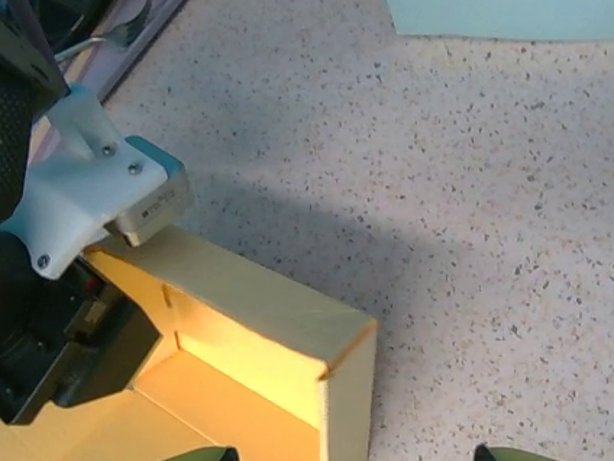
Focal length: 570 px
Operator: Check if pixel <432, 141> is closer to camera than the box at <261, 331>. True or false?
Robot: false
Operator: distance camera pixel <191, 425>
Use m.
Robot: 0.321 m from the camera.
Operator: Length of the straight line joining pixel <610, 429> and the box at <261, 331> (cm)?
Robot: Roughly 17.1 cm.
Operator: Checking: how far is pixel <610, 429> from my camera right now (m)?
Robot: Maybe 0.252 m.
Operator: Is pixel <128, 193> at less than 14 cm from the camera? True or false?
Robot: false
